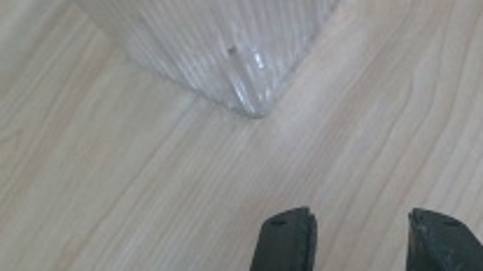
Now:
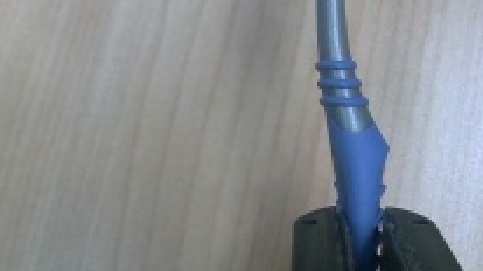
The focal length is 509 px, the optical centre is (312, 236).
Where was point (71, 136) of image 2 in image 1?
[309, 193]
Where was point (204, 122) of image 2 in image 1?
[398, 205]
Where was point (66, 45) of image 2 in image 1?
[322, 137]
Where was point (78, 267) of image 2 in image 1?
out of view
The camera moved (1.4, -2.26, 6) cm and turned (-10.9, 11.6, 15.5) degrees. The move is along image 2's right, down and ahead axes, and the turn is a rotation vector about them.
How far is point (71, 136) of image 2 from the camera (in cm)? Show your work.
Same point in image 1: (309, 193)
Lens distortion: small
With the camera's turn undone = (309, 193) rotated by (10.9, -11.6, -15.5) degrees = (178, 108)
Parallax in x = 178 - 71 = 107 px
Pixels from centre = 178 - 312 = -134 px
Depth = (focal length * move right - pixels from centre * move ahead) / parallax = (509 * 1.4 - (-134) * 6) / 107 = (712.6 - (-804)) / 107 = 1516.6 / 107 = 14.2 cm
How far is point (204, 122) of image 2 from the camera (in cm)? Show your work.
Same point in image 1: (398, 205)
Lens distortion: small
With the camera's turn undone = (398, 205) rotated by (10.9, -11.6, -15.5) degrees = (271, 99)
Parallax in x = 271 - 204 = 67 px
Pixels from centre = 271 - 312 = -41 px
Depth = (focal length * move right - pixels from centre * move ahead) / parallax = (509 * 1.4 - (-41) * 6) / 67 = (712.6 - (-246)) / 67 = 958.6 / 67 = 14.3 cm
